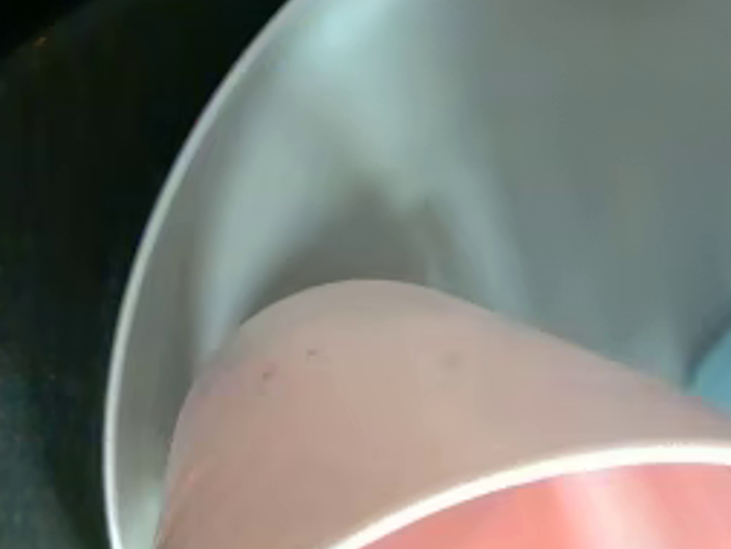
Q: the depth at the surface at column 637, row 47?
1: 366 millimeters
2: 177 millimeters
3: 86 millimeters
4: 41 millimeters
A: 2
Q: the depth at the surface at column 509, row 203?
1: 89 millimeters
2: 174 millimeters
A: 2
Q: the depth at the surface at column 665, row 145?
1: 106 millimeters
2: 316 millimeters
3: 183 millimeters
4: 545 millimeters
A: 3
Q: the depth at the surface at column 18, row 460?
1: 149 millimeters
2: 264 millimeters
3: 84 millimeters
A: 1
Q: the depth at the surface at column 691, row 351?
1: 861 millimeters
2: 193 millimeters
3: 408 millimeters
A: 2
Q: the depth at the surface at column 556, row 538?
1: 74 millimeters
2: 149 millimeters
A: 2
